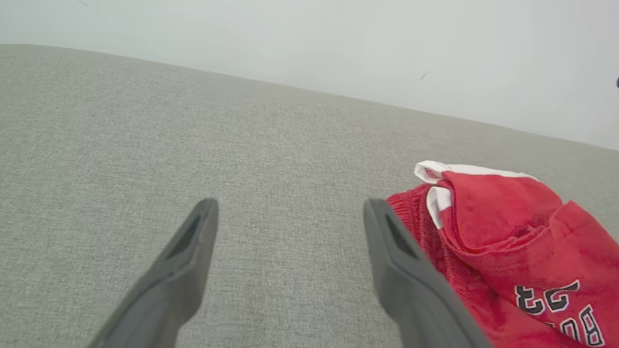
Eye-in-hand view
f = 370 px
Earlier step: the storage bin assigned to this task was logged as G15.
I want the one farther from the camera, pixel [82, 76] or the garment at pixel [529, 287].
=> Pixel [82, 76].
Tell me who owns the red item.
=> Can't tell from the photo.
Can you tell how far pixel [435, 330] is from the camera?
=> About 2.7 inches.
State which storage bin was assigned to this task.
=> Bin G15.
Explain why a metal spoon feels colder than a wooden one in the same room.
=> Metal conducts heat away from your hand faster than wood does.
Camera-to-pixel [210, 139] range?
=> About 12.2 inches.
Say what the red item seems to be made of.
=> It seems to be made of soft fabric.
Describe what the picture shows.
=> A crumpled red cloth item with white trim and white lettering lies on a grey surface in front of a white wall, with two dark gripper fingers in the foreground.
